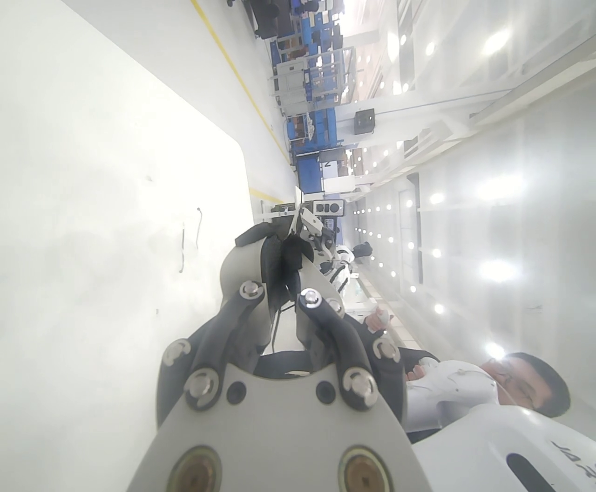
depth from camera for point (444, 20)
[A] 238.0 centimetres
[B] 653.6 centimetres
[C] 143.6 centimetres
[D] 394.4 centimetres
D
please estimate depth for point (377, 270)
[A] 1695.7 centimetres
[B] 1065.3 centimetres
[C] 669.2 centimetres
C
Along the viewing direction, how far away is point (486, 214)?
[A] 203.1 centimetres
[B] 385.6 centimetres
B
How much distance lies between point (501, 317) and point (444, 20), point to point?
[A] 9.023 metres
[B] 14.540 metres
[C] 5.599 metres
C
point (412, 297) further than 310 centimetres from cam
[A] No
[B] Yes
B
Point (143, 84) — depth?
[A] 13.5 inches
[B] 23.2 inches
A
